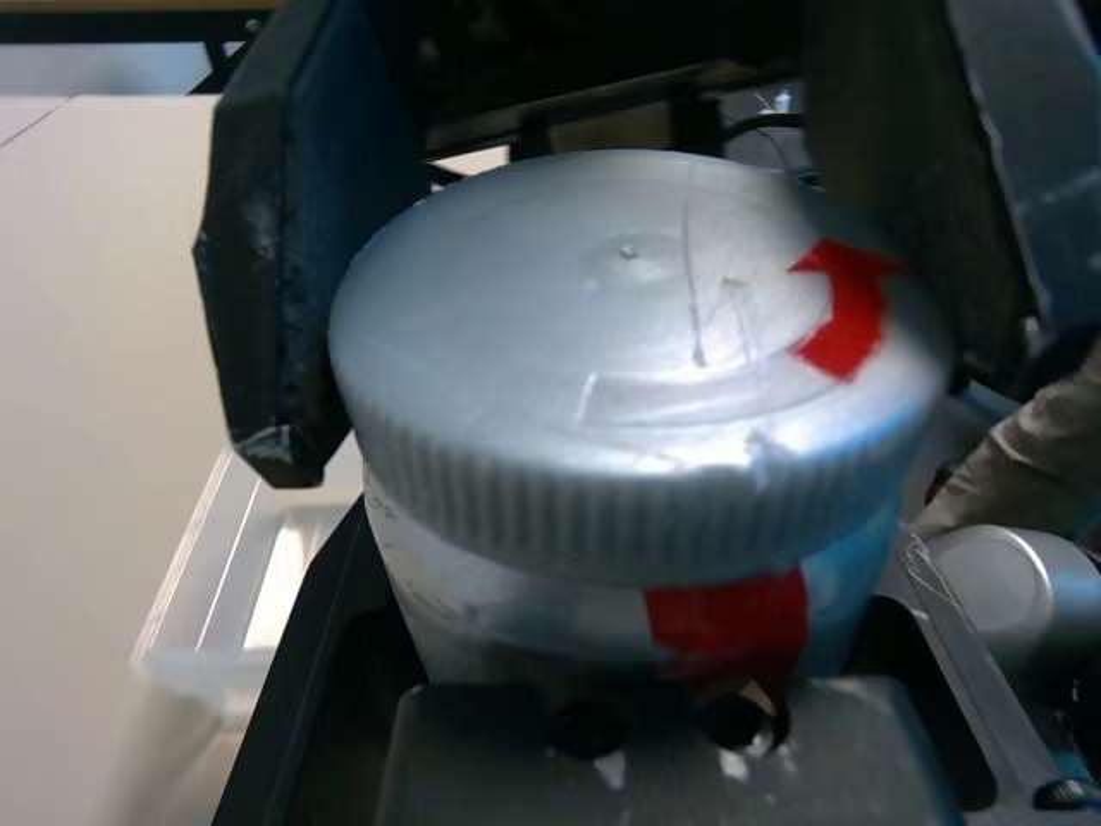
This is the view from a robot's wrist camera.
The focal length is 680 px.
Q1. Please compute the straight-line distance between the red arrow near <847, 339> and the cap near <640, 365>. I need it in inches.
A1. 0.8 inches

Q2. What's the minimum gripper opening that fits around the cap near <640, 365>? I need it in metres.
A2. 0.059 metres

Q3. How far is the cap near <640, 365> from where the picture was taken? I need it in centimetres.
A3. 6.3 centimetres

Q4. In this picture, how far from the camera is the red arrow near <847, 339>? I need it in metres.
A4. 0.064 metres

